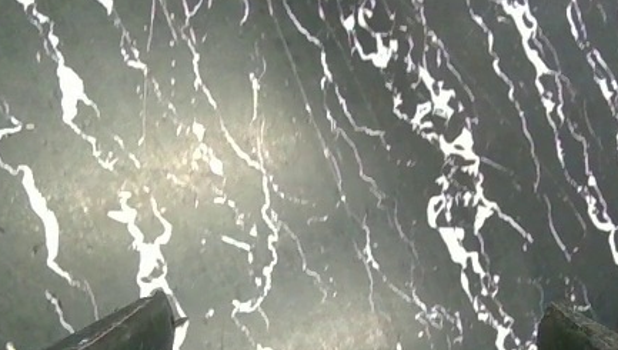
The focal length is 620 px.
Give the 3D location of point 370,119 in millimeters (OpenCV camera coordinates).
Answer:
(41, -35, 400)

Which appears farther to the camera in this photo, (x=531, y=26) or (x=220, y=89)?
(x=531, y=26)

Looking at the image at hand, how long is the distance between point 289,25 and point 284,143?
74mm

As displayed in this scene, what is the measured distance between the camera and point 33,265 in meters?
0.314

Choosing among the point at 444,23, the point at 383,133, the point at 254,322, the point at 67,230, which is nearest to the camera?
the point at 67,230

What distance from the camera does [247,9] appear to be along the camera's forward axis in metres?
0.381

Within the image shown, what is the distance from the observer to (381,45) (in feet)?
1.354

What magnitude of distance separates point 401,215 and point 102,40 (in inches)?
7.98

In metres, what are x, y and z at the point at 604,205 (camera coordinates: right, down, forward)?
(0.233, 0.023, 0.467)

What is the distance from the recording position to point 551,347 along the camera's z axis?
0.128 meters

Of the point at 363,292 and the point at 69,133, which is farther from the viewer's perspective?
the point at 363,292

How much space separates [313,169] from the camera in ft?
1.243

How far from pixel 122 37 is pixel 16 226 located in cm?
11.4

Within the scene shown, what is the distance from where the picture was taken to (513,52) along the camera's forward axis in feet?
1.494

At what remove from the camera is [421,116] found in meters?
0.416

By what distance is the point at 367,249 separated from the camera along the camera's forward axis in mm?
384

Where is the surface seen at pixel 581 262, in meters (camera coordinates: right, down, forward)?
(0.207, 0.066, 0.449)

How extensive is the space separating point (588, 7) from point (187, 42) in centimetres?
32.9

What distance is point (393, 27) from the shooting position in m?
0.418

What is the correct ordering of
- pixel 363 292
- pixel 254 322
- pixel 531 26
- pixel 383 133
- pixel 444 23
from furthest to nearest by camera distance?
pixel 531 26, pixel 444 23, pixel 383 133, pixel 363 292, pixel 254 322

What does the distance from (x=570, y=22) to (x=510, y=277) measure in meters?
0.213

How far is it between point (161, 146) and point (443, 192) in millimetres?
184
